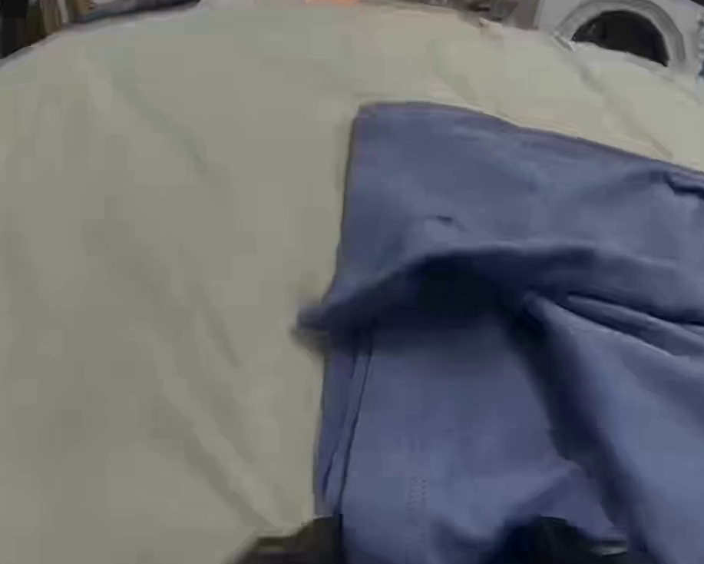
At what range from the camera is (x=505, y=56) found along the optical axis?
0.454 m

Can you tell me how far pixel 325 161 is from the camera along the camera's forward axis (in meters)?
0.228

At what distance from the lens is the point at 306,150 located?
236 mm

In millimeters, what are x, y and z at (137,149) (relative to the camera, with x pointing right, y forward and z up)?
(-131, 242, 81)

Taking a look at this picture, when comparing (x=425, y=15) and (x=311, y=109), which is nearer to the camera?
(x=311, y=109)

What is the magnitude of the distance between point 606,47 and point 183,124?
4.713ft

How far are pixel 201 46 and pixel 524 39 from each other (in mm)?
461

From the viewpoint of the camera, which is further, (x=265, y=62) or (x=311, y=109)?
(x=265, y=62)

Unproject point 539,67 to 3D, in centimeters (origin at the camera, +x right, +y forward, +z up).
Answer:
(20.2, 43.3, 25.2)

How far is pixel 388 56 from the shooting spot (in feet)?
1.294

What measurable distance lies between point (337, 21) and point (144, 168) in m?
0.447

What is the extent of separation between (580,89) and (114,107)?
0.427 metres

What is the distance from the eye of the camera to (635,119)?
1.110 feet

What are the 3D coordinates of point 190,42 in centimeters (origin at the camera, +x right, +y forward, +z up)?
(-19.4, 44.5, 27.5)

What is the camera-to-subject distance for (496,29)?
61.6cm

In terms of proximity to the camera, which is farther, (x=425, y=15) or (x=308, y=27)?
(x=425, y=15)

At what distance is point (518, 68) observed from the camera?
16.33 inches

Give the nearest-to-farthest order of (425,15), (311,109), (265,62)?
1. (311,109)
2. (265,62)
3. (425,15)

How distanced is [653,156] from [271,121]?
0.283 metres

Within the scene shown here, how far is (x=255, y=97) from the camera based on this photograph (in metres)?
0.295

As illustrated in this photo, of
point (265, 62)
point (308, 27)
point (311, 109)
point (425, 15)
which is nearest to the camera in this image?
point (311, 109)

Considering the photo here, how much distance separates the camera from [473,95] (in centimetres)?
32.2

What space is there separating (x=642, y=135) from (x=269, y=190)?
315 mm
